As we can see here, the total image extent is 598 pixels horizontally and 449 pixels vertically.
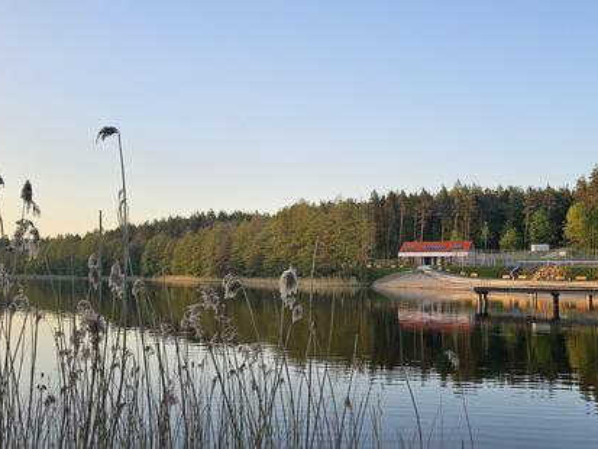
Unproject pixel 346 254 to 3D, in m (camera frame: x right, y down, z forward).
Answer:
(4.78, 2.96, 77.10)

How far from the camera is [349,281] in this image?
7621cm

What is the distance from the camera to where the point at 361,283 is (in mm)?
73958

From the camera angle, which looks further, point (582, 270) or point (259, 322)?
point (582, 270)

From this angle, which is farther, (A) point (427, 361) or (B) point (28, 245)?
(A) point (427, 361)

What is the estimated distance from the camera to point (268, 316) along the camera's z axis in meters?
37.4

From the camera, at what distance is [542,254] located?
242 ft

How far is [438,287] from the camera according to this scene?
66808mm

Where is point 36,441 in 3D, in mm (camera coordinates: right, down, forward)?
(-1814, 1503, 5504)

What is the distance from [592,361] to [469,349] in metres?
4.09

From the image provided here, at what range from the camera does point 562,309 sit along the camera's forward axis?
144ft

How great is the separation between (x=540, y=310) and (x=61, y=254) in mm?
34635

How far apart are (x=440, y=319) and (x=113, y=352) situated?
33.2 metres

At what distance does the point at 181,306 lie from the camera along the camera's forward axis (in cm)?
3961

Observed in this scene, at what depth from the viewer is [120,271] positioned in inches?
208

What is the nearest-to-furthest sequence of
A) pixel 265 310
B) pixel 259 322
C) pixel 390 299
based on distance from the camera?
pixel 259 322, pixel 265 310, pixel 390 299

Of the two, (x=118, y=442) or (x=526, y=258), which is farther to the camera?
(x=526, y=258)

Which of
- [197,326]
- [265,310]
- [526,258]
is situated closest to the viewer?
[197,326]

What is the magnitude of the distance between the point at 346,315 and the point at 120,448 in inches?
1361

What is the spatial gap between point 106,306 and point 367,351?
14.0 meters

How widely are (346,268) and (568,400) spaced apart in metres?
59.7

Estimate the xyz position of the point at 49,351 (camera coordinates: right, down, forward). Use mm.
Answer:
(-6939, 3543, 22136)

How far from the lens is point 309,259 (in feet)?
252
